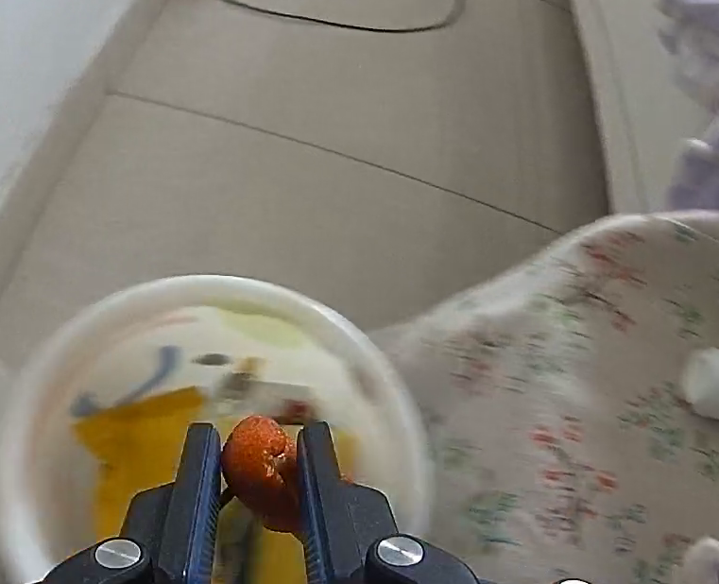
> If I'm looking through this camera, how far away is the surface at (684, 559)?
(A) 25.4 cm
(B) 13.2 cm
A
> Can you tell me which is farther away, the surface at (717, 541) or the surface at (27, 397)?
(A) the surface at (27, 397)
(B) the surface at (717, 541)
B
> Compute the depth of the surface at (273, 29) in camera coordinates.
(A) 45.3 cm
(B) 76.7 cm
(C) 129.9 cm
B
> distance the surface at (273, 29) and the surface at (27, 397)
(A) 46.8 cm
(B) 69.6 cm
B
